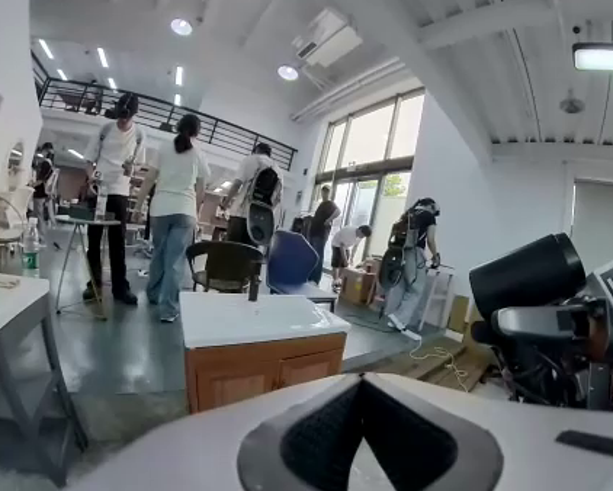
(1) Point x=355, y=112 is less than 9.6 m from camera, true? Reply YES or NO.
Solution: YES
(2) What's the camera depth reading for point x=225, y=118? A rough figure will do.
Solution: Approximately 5.7 m
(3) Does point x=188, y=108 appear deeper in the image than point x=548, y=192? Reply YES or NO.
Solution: YES
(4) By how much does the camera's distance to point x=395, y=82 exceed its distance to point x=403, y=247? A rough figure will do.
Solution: Approximately 1.7 m
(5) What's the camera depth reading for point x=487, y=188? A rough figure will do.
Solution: Approximately 2.2 m
